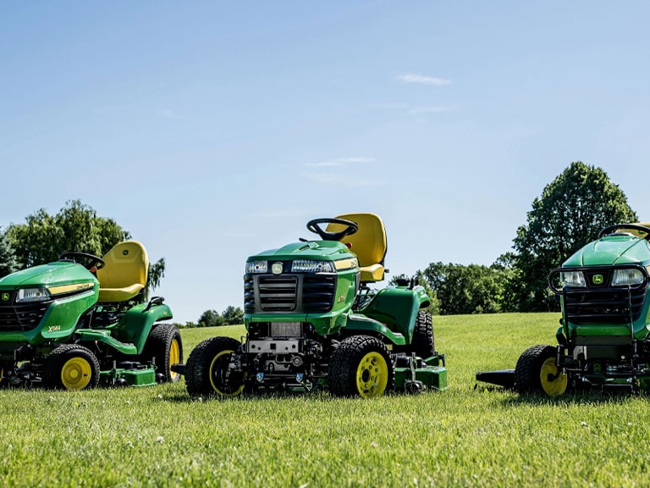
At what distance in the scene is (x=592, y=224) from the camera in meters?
42.9

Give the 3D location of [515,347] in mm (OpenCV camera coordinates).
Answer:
(4273, 2333, 17637)

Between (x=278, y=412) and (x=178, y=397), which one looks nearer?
(x=278, y=412)

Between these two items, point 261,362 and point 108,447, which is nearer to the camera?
point 108,447

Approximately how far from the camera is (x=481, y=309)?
225 ft

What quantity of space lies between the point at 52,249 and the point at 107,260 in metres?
36.7

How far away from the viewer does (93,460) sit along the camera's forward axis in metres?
4.61

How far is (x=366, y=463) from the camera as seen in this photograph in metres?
4.40

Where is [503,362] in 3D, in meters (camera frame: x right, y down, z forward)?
(3.16, 2.09, 13.90)

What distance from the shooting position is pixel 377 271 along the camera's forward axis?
31.6 ft

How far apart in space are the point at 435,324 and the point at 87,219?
2745 centimetres

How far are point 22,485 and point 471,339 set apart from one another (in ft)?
58.1

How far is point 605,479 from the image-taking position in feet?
13.1

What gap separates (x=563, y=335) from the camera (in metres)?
8.07

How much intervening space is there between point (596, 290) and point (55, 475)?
17.1 feet

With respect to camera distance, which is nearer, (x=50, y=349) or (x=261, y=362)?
(x=261, y=362)

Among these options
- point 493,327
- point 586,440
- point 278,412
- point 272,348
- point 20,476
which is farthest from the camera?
point 493,327

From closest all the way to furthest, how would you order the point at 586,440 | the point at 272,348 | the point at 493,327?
the point at 586,440
the point at 272,348
the point at 493,327

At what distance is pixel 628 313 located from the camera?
24.2 feet

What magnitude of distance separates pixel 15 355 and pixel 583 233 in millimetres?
37356

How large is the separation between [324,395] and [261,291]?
135 centimetres

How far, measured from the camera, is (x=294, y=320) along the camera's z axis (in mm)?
8257

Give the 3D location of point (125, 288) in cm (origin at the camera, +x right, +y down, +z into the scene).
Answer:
(-294, 66, 1176)
